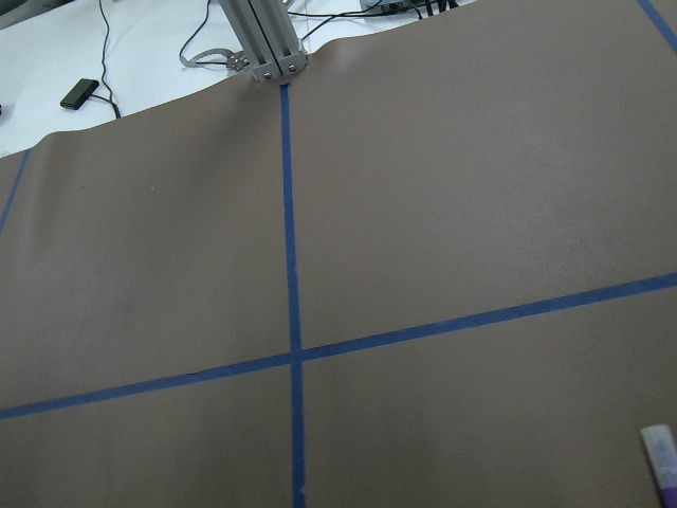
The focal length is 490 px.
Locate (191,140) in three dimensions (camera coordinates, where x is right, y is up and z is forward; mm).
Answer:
(-184, 141, 613)

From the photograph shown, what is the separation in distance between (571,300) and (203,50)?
80.2 cm

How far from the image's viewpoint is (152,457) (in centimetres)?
41.2

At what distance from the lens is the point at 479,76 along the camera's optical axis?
1.712 ft

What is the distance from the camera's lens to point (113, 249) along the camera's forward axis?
554mm

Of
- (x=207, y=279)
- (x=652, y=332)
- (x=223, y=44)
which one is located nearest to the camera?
(x=652, y=332)

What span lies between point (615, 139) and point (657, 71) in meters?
0.09

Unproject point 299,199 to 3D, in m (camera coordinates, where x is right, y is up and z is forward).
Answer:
(-0.041, 0.055, 0.510)

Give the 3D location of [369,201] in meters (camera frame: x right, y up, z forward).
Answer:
(0.031, 0.050, 0.481)

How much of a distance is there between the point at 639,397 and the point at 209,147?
1.645ft

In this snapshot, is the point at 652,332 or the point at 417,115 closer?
the point at 652,332

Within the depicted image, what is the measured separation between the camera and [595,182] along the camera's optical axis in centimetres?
42.0

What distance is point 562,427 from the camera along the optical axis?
0.34 metres

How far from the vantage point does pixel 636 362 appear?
341mm

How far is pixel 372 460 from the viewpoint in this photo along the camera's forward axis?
35.9cm

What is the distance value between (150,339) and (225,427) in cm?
12.8

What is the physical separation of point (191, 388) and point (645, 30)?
22.09 inches

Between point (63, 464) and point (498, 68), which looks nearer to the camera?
point (63, 464)

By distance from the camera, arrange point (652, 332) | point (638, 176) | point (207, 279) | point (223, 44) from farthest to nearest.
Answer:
point (223, 44) → point (207, 279) → point (638, 176) → point (652, 332)

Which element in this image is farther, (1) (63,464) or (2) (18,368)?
(2) (18,368)

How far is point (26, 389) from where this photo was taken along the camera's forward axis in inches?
19.23

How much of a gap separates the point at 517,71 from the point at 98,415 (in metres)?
0.54

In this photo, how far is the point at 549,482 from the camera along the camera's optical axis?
0.32m
